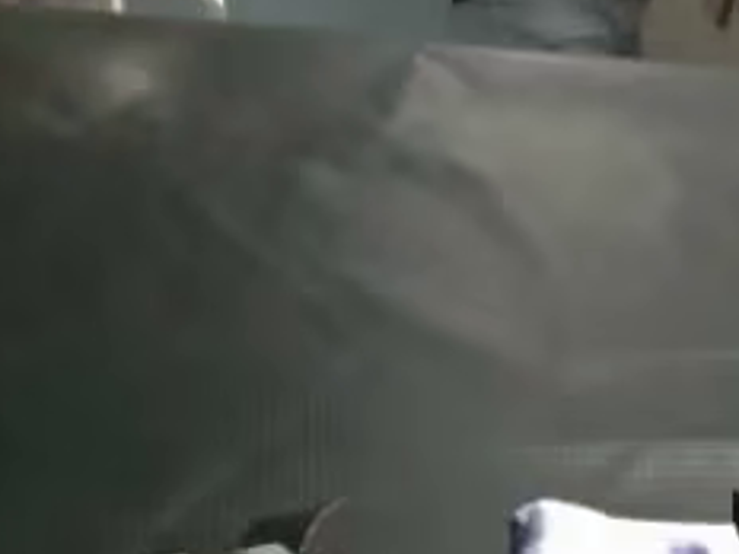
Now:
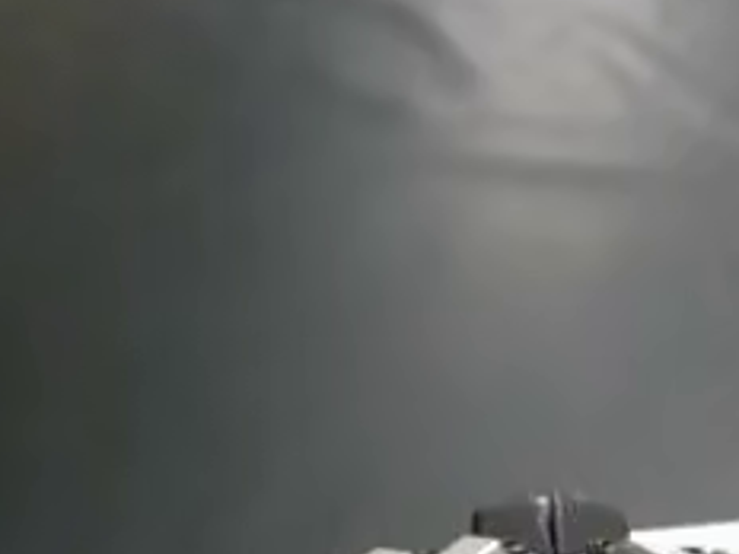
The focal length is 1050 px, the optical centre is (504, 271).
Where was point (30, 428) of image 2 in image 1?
out of view
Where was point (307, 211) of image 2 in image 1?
[358, 543]
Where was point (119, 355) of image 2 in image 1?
out of view
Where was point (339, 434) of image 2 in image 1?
out of view
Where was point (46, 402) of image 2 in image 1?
out of view
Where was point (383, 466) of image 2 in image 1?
out of view
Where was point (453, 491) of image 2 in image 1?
out of view
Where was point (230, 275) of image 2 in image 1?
out of view
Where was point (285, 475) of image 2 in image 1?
out of view
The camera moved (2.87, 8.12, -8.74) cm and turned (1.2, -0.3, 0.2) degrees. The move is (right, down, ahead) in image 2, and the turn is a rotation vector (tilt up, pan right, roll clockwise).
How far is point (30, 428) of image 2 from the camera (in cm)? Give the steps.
Same point in image 1: out of view, so can't triangulate
Depth by eye ≈ 23.4 cm
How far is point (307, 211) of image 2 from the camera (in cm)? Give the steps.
Same point in image 1: (358, 543)
Lens distortion: small
Without the rotation = (358, 543) rotated by (-1.2, 0.3, -0.2) degrees = (364, 567)
Parallax in y = 567 - 211 = 356 px
Pixels from centre = 567 - 271 = 296 px
Depth = (focal length × move down - pixels from centre × move ahead) / parallax = (1050 × 8.12 - 296 × (-8.74)) / 356 = (8526 - (-2587.04)) / 356 = 11113.04 / 356 = 31.2 cm
